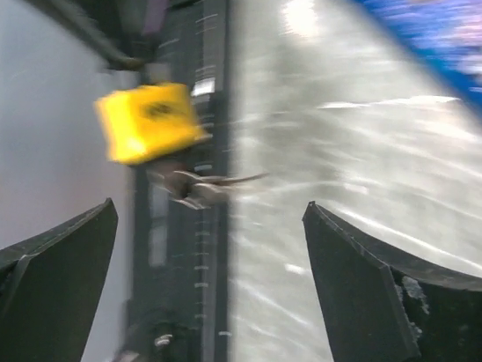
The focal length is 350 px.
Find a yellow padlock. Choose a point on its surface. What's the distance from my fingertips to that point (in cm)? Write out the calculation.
Where the fingertips would meet: pixel (208, 212), depth ≈ 14.9 cm
Yellow padlock: pixel (149, 121), depth ≈ 17.9 cm
Forward = object depth - fingertip depth = 17.9 - 14.9 = 3.0 cm
Right of the fingertips ≈ -3.2 cm
Down from the fingertips ≈ -4.4 cm
Total distance = sqrt(forward^2 + right^2 + down^2) = sqrt(3.0^2 + (-3.2)^2 + (-4.4)^2) = 6.2 cm
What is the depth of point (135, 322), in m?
0.46
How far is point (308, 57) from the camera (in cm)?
37.6
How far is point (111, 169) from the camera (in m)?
0.49
